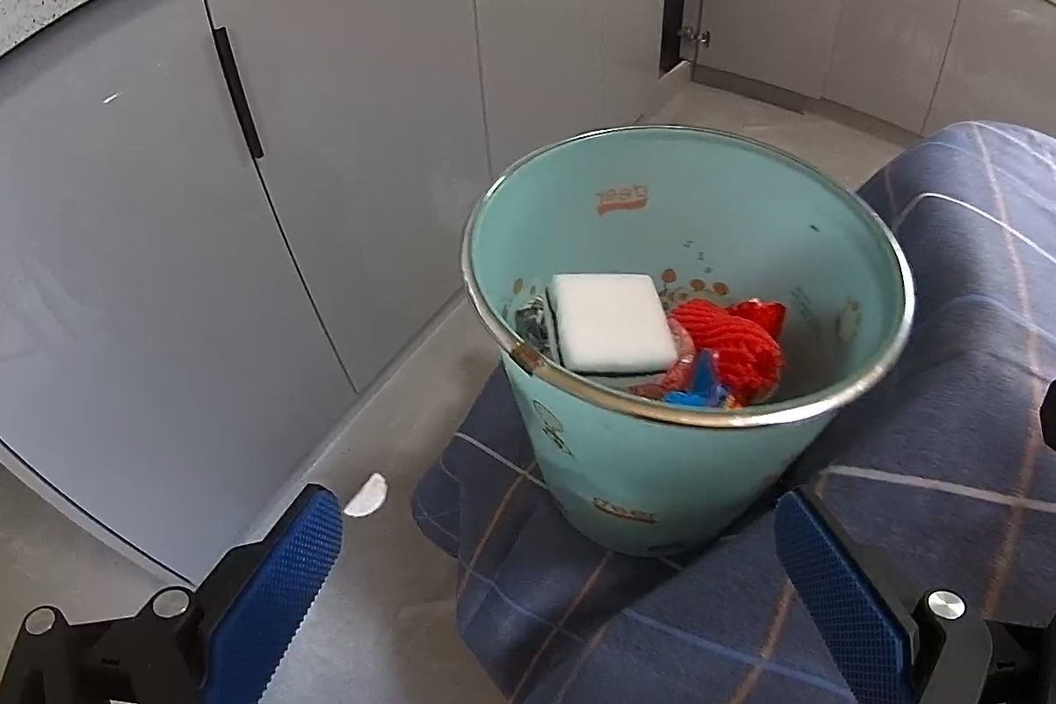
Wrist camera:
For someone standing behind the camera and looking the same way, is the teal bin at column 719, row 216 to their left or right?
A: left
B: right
B
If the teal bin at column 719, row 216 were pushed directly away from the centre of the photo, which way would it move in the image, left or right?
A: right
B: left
A
